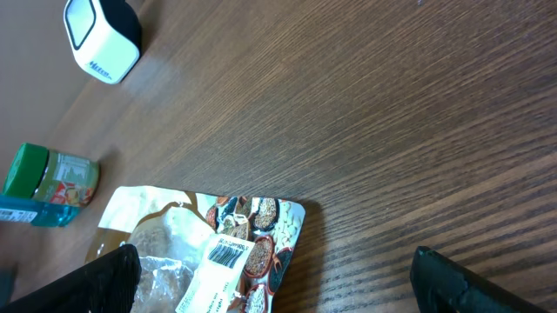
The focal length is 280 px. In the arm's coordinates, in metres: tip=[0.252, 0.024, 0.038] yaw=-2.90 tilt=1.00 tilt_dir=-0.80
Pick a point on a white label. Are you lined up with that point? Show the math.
White label: at (207, 296)
Going straight down, the gripper lands at: (343, 263)
Offset right in the picture ≈ -0.066 m
Offset up in the picture ≈ -0.017 m
Picture right, in the arm's axes = (cos(yaw), sin(yaw)) = (cos(-2.90), sin(-2.90)) = (-0.971, -0.239)
Picture up, in the arm's axes = (-sin(yaw), cos(yaw)) = (0.239, -0.971)
Move = offset right · picture right + offset up · picture up = -0.066 · (-0.971, -0.239) + (-0.017) · (0.239, -0.971) = (0.060, 0.032) m
Goal = tip + move = (0.252, 0.024) + (0.060, 0.032) = (0.312, 0.056) m
Distance to move = √(0.060² + 0.032²) = 0.068 m
Lined up (within 0.02 m)? 0.068 ≥ 0.02, so no
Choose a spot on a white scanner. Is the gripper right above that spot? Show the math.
White scanner: at (103, 27)
Going straight down, the gripper lands at: (343, 263)
Offset right in the picture ≈ -0.293 m
Offset up in the picture ≈ 0.294 m
Picture right, in the arm's axes = (cos(yaw), sin(yaw)) = (cos(-2.90), sin(-2.90)) = (-0.971, -0.239)
Picture up, in the arm's axes = (-sin(yaw), cos(yaw)) = (0.239, -0.971)
Move = offset right · picture right + offset up · picture up = -0.293 · (-0.971, -0.239) + 0.294 · (0.239, -0.971) = (0.355, -0.215) m
Goal = tip + move = (0.252, 0.024) + (0.355, -0.215) = (0.607, -0.191) m
Distance to move = √(0.355² + (-0.215)²) = 0.415 m
Lined up (within 0.02 m)? 0.415 ≥ 0.02, so no
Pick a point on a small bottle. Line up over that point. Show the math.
Small bottle: at (53, 177)
Going straight down, the gripper lands at: (343, 263)
Offset right in the picture ≈ -0.340 m
Offset up in the picture ≈ 0.095 m
Picture right, in the arm's axes = (cos(yaw), sin(yaw)) = (cos(-2.90), sin(-2.90)) = (-0.971, -0.239)
Picture up, in the arm's axes = (-sin(yaw), cos(yaw)) = (0.239, -0.971)
Move = offset right · picture right + offset up · picture up = -0.340 · (-0.971, -0.239) + 0.095 · (0.239, -0.971) = (0.353, -0.011) m
Goal = tip + move = (0.252, 0.024) + (0.353, -0.011) = (0.605, 0.013) m
Distance to move = √(0.353² + (-0.011)²) = 0.353 m
Lined up before moving (within 0.02 m)? 0.353 ≥ 0.02, so no
